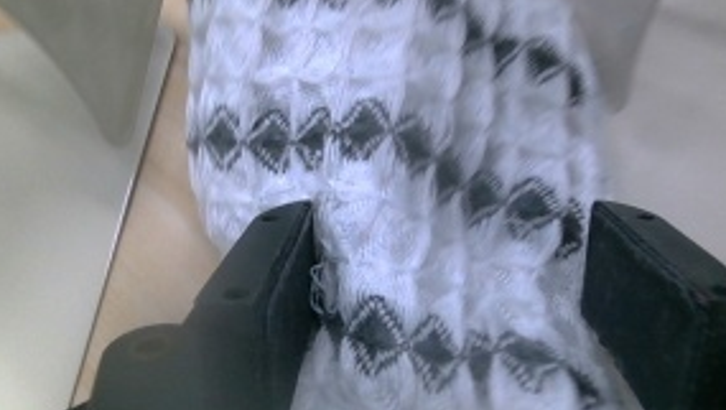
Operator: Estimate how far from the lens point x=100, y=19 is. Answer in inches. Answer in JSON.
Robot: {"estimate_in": 4.9}
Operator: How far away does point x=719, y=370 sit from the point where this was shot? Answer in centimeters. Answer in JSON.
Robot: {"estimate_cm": 6.1}
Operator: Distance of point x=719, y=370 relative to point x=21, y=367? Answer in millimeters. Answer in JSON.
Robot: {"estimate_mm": 132}
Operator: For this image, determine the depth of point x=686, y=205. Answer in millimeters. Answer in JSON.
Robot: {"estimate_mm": 123}
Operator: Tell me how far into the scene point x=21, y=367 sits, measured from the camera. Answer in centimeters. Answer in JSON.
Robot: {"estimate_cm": 12.4}
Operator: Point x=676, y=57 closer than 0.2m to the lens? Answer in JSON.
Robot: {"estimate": true}
